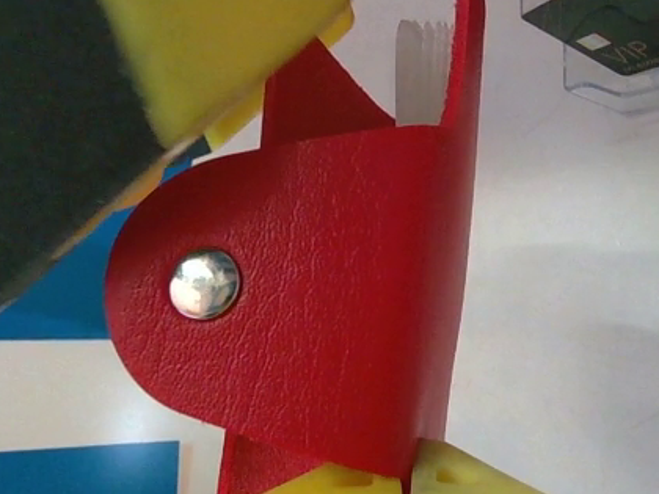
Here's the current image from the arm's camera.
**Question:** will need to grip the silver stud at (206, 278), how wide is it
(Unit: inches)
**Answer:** 0.4 inches

